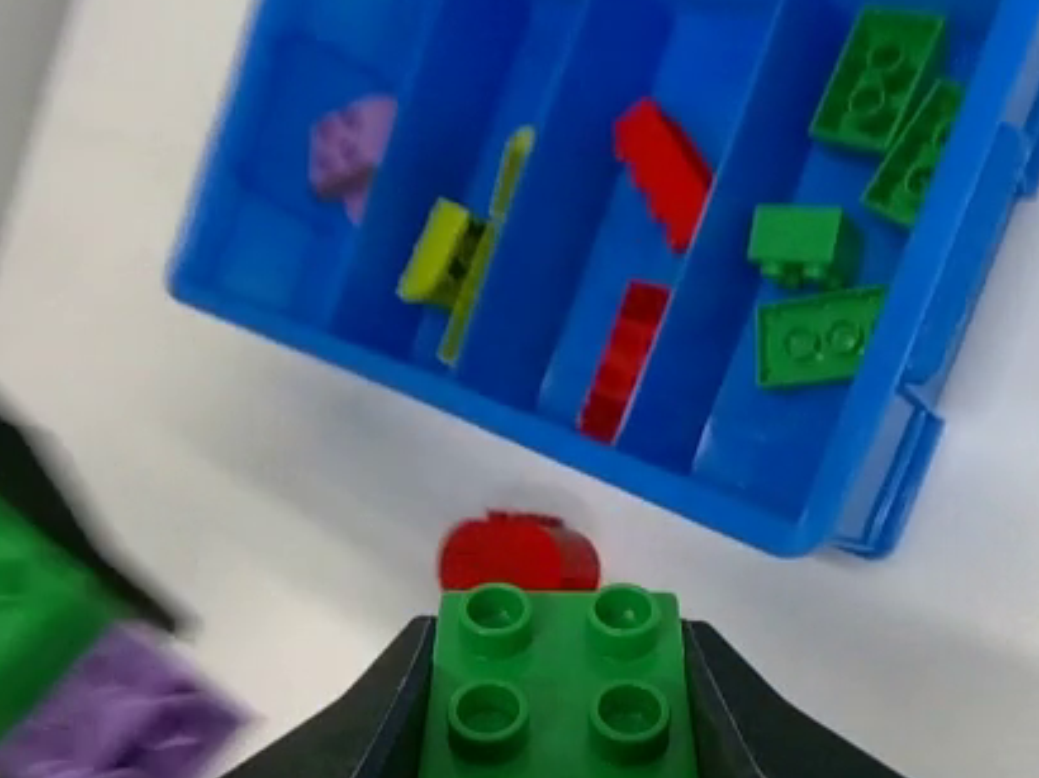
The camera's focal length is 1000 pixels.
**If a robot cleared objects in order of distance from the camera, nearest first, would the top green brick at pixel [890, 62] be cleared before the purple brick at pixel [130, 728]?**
no

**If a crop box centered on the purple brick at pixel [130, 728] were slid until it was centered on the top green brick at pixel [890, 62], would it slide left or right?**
right

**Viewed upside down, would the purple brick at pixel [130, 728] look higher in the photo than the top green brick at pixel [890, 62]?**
yes

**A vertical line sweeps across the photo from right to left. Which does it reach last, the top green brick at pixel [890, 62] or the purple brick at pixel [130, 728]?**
the purple brick

